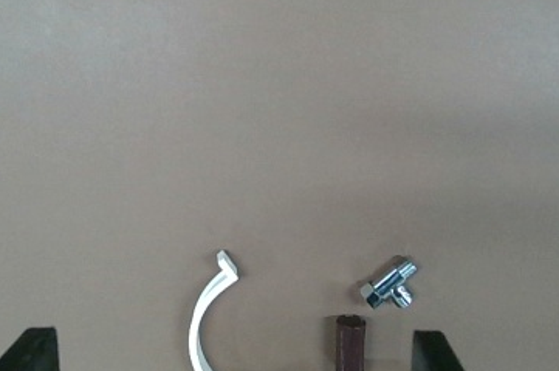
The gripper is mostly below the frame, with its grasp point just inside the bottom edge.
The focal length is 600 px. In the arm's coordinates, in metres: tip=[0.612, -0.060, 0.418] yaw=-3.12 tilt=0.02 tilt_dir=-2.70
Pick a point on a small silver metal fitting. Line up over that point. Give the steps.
Small silver metal fitting: pixel (386, 286)
Going straight down, the gripper lands at: (253, 168)
Gap right in the picture ≈ 0.127 m
Gap up in the picture ≈ -0.119 m
Picture right, in the arm's axes = (cos(yaw), sin(yaw)) = (cos(-3.12), sin(-3.12)) = (-1.000, -0.022)
Picture up, in the arm's axes = (-sin(yaw), cos(yaw)) = (0.022, -1.000)
Move = gap right × picture right + gap up × picture up = 0.127 × (-1.000, -0.022) + (-0.119) × (0.022, -1.000) = (-0.130, 0.116) m
New position = tip + move = (0.612, -0.060) + (-0.130, 0.116) = (0.482, 0.056) m
Distance to move = √((-0.130)² + 0.116²) = 0.174 m
Lined up before moving (within 0.02 m)? 0.174 ≥ 0.02, so no
